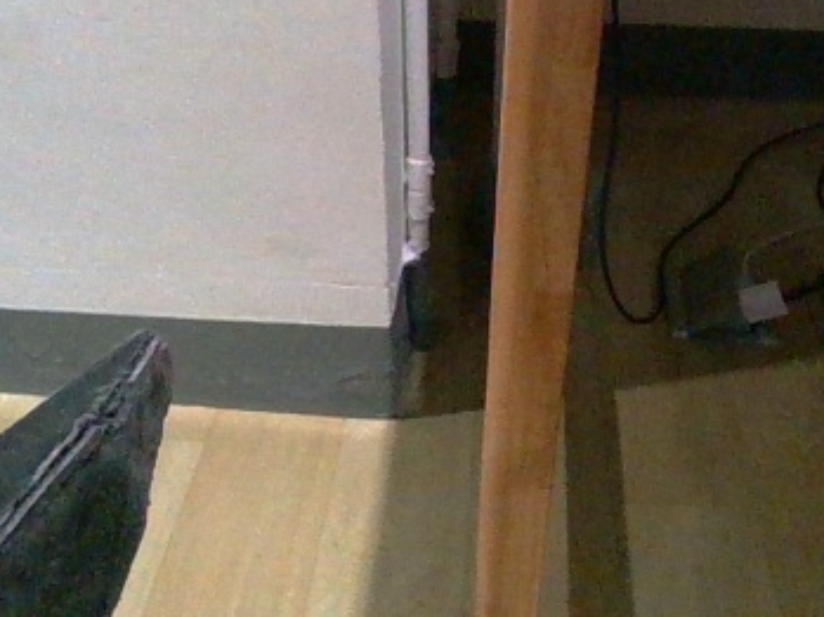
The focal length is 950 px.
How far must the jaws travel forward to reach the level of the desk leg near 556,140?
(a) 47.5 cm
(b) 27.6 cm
b
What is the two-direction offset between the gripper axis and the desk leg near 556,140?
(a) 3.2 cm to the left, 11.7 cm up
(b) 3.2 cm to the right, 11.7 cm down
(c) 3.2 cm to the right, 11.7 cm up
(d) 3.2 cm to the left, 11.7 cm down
b
